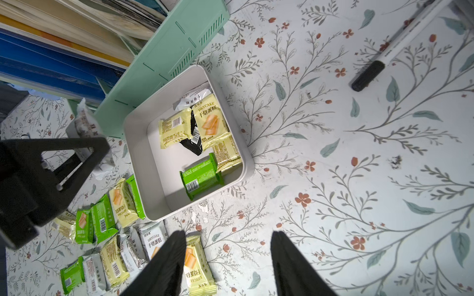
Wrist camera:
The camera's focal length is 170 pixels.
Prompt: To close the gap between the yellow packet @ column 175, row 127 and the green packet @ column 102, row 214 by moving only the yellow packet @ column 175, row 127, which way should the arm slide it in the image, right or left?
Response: Left.

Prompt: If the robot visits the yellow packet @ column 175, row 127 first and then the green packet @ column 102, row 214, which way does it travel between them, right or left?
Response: Left.

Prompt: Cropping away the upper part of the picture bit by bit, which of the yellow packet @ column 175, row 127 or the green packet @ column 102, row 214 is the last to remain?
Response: The green packet.

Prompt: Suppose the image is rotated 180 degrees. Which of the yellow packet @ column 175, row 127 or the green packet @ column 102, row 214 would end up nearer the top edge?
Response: The green packet.

